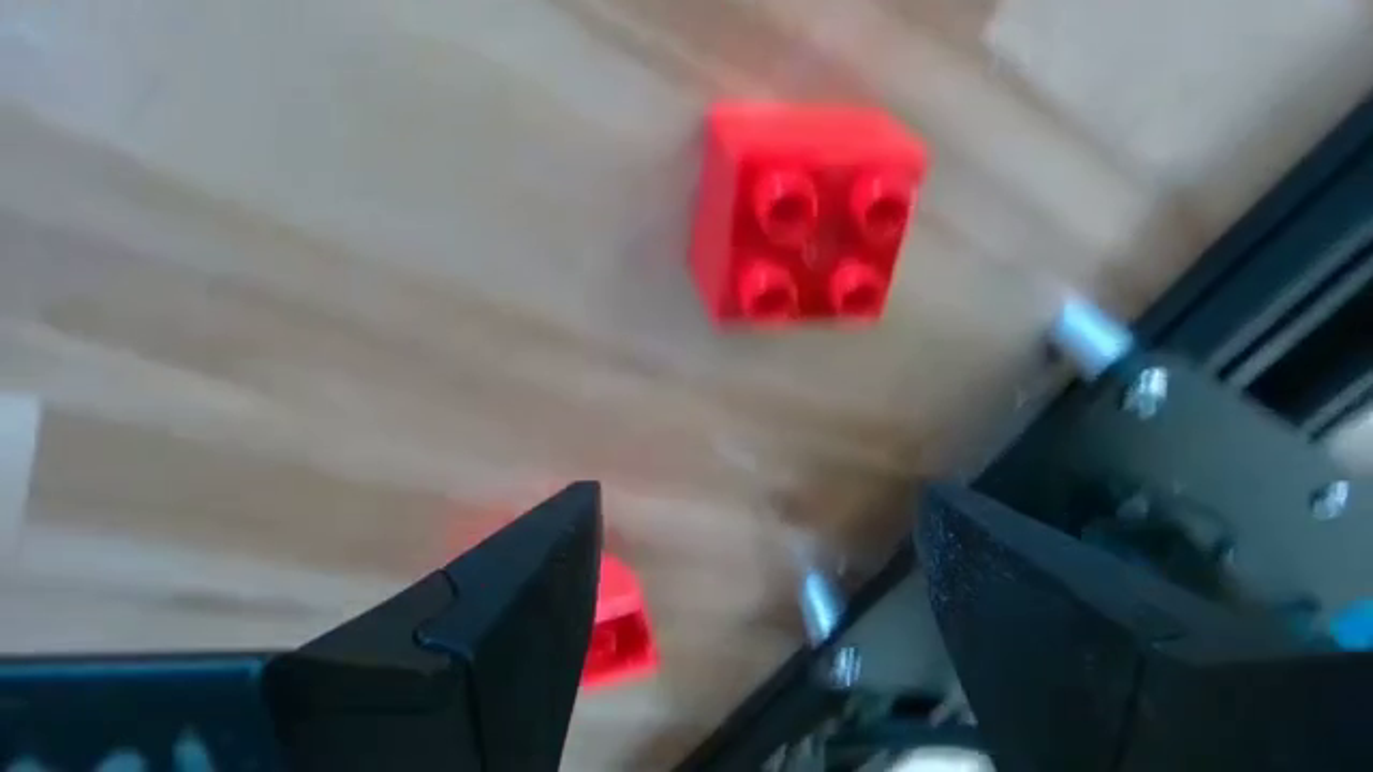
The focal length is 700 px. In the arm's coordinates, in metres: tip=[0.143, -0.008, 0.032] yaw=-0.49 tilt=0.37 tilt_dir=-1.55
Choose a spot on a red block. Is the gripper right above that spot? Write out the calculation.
Red block: pixel (805, 211)
Going straight down, the gripper lands at: (706, 325)
Error right in the image ≈ 0.013 m
Error up in the image ≈ 0.034 m
Image right, in the arm's axes = (cos(yaw), sin(yaw)) = (cos(-0.49), sin(-0.49)) = (0.882, -0.471)
Image up, in the arm's axes = (-sin(yaw), cos(yaw)) = (0.471, 0.882)
Move = error right * image right + error up * image up = 0.013 * (0.882, -0.471) + 0.034 * (0.471, 0.882) = (0.027, 0.024) m
New position = tip + move = (0.143, -0.008) + (0.027, 0.024) = (0.170, 0.016) m
Length of the move = sqrt(0.027^2 + 0.024^2) = 0.036 m
Lined up (within 0.02 m)? 0.036 >= 0.02, so no
